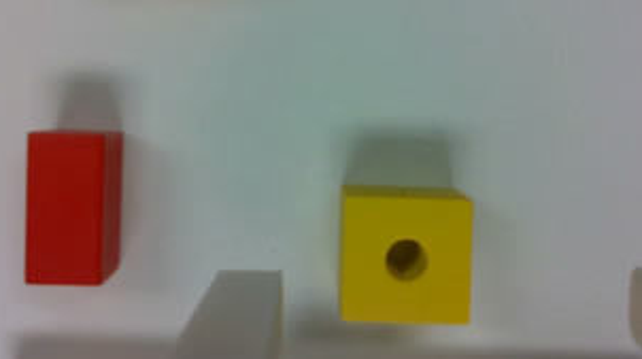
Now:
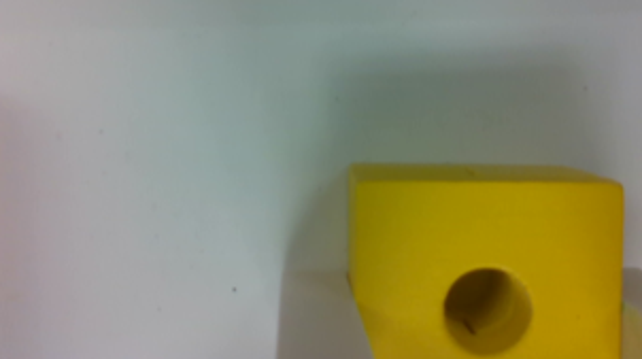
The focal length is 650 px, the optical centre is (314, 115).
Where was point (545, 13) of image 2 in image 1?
[450, 107]
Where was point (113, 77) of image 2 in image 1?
[221, 138]
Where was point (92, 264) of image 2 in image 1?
[209, 235]
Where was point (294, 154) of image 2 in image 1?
[315, 179]
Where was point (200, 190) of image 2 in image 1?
[265, 197]
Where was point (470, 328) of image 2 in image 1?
[401, 270]
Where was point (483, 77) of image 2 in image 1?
[416, 140]
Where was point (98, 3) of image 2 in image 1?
[214, 99]
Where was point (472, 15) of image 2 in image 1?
[411, 107]
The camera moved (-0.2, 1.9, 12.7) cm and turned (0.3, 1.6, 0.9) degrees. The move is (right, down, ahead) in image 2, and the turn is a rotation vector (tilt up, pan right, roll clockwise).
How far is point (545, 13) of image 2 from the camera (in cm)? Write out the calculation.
Same point in image 1: (450, 107)
Lens distortion: small
Without the rotation = (450, 107) rotated by (-0.3, -1.6, -0.9) degrees = (431, 108)
Parallax in x = 431 - 545 = -114 px
Pixels from centre = 431 - 314 = 117 px
Depth = (focal length × move right - pixels from centre × move ahead) / parallax = (650 × (-0.2) - 117 × 12.7) / (-114) = (-130 - 1485.9) / (-114) = -1615.9 / (-114) = 14.2 cm
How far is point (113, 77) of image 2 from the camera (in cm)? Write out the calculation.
Same point in image 1: (221, 138)
Lens distortion: small
Without the rotation = (221, 138) rotated by (-0.3, -1.6, -0.9) degrees = (203, 143)
Parallax in x = 203 - 113 = 90 px
Pixels from centre = 203 - 314 = -111 px
Depth = (focal length × move right - pixels from centre × move ahead) / parallax = (650 × (-0.2) - (-111) × 12.7) / 90 = (-130 - (-1409.7)) / 90 = 1279.7 / 90 = 14.2 cm
